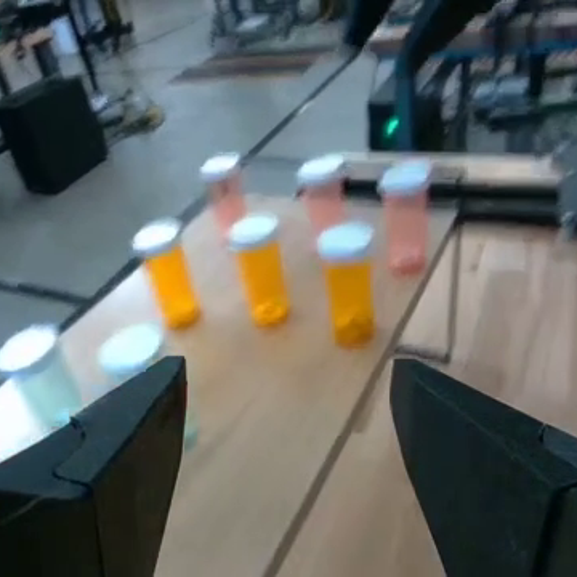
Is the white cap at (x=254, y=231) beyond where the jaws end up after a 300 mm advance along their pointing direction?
No
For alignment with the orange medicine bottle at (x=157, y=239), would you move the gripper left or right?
Left
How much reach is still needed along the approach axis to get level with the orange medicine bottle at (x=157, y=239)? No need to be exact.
19 cm
